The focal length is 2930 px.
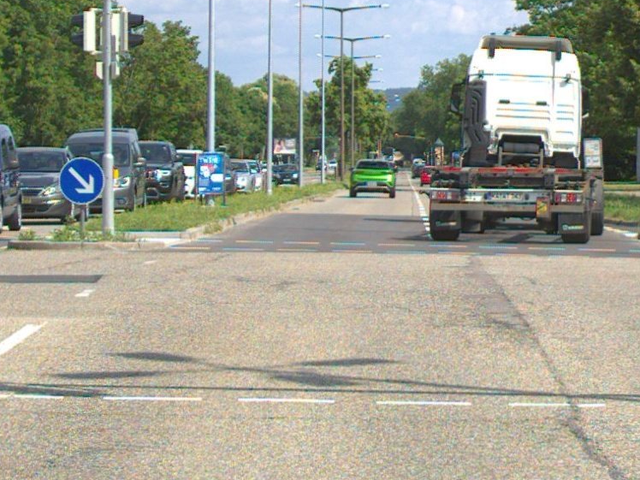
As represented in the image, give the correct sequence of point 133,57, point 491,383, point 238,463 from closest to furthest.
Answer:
point 238,463 → point 491,383 → point 133,57

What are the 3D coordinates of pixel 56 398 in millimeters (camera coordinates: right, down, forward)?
(-1355, 810, 15137)

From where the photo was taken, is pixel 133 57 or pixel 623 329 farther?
pixel 133 57

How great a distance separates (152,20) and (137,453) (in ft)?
90.3

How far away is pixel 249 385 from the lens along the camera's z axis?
15931 millimetres

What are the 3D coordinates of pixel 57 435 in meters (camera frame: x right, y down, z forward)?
(-1.20, 0.89, 13.46)

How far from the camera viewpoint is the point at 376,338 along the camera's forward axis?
19.1 m

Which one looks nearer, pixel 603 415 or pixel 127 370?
pixel 603 415

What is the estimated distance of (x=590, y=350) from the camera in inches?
733

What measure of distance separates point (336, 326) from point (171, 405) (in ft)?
18.1

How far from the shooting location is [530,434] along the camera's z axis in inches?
546

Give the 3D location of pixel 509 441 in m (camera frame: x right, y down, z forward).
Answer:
(0.87, 0.92, 13.53)

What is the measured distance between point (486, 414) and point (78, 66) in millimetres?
23310

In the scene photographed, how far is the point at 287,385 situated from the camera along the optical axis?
1595 centimetres

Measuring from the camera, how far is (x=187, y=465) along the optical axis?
1250 centimetres

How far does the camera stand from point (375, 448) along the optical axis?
13193mm

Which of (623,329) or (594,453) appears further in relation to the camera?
(623,329)

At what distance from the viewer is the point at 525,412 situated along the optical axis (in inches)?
584

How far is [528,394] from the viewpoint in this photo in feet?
52.1

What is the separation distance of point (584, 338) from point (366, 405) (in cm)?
462

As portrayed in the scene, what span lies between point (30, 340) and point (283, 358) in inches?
71.6

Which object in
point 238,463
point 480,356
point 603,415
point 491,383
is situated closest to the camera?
point 238,463

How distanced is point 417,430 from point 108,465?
2.05 meters
